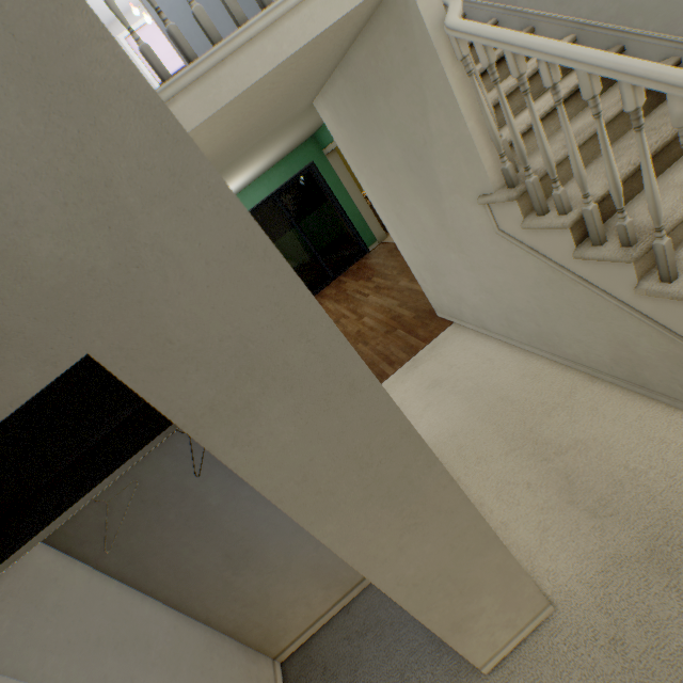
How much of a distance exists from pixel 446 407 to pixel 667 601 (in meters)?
1.65

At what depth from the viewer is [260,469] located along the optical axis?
2.93ft

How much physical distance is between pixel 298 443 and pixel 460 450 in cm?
197

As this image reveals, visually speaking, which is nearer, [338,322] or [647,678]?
[647,678]

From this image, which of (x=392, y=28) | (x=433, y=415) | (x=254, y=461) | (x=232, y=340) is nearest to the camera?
(x=232, y=340)

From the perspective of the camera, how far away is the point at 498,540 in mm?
1311

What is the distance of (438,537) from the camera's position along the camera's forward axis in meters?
1.19

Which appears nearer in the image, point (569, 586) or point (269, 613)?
point (569, 586)

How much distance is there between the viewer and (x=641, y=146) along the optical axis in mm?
1232

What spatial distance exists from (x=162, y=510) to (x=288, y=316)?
137 cm

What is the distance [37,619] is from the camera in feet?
4.15

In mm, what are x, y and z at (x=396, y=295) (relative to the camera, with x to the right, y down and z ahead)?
(828, -699, 5145)

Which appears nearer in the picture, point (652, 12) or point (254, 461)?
point (254, 461)

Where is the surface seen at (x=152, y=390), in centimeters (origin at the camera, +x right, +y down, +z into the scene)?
(-42, 11, 75)

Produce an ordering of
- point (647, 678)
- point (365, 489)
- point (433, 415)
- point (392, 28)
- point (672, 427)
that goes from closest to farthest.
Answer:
point (365, 489) < point (647, 678) < point (392, 28) < point (672, 427) < point (433, 415)

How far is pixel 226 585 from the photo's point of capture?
6.03 ft

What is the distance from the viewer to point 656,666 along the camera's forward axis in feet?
4.31

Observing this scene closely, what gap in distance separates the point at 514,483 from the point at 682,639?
34.5 inches

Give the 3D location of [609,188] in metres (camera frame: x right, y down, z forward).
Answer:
(1.12, -0.64, 1.42)

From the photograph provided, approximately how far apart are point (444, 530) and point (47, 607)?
1541 millimetres

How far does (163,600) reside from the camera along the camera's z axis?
1.74 m

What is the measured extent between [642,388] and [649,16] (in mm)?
2076

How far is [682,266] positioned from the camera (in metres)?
1.51
